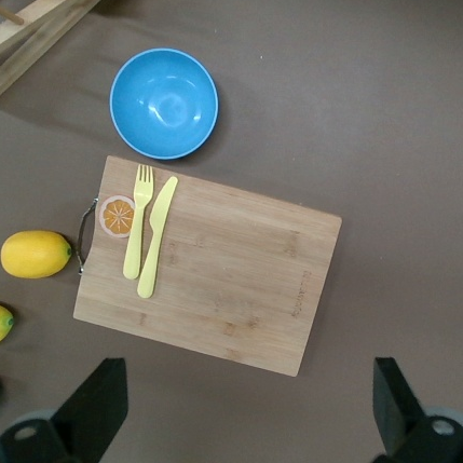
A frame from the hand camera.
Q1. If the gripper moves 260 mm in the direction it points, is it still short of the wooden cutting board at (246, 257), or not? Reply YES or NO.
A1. YES

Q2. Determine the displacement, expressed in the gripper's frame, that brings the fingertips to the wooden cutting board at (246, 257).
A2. It's 3.3 cm to the left, 4.1 cm down and 41.0 cm forward.

